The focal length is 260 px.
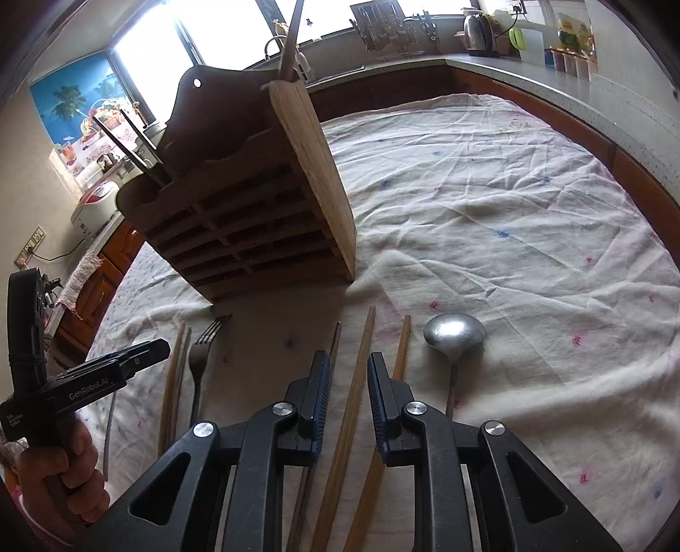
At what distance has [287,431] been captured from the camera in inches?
2.79

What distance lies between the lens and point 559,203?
16.0 centimetres

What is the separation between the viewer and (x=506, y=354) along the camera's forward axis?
0.385 feet

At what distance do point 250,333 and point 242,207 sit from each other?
0.309 ft

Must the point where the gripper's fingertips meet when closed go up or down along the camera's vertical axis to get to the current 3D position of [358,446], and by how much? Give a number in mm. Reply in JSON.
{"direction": "down", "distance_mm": 42}

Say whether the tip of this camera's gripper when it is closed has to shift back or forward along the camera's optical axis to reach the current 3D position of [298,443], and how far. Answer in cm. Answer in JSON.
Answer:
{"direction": "back", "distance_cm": 6.3}

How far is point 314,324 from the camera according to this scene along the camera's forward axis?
173 mm

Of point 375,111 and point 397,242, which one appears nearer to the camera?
point 397,242

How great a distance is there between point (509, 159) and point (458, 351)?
23.0 centimetres

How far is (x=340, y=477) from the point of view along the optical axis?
0.11m

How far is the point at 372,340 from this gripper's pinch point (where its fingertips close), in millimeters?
28

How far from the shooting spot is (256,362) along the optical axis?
0.553 ft

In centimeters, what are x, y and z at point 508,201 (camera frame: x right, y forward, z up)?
(13.8, 18.1, 7.6)

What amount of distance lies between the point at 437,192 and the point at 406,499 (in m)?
0.23

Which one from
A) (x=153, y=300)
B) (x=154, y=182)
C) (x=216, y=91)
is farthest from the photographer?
(x=153, y=300)

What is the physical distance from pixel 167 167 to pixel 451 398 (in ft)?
0.66

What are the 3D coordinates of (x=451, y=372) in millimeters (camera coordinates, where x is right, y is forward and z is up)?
(55, 124, -42)

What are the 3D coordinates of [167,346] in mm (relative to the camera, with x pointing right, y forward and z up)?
(-156, 187, -49)

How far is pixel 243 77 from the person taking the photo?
0.395 feet

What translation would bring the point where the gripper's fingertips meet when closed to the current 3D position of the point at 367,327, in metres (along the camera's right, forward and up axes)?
(0.012, 0.029, 0.014)

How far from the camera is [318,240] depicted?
0.16 meters

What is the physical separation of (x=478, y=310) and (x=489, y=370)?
3.8 cm

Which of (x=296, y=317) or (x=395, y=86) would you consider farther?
(x=395, y=86)

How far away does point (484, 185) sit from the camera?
202 millimetres

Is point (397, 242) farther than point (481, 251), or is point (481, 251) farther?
point (397, 242)

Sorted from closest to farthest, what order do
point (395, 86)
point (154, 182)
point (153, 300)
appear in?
1. point (154, 182)
2. point (153, 300)
3. point (395, 86)

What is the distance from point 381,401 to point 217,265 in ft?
0.52
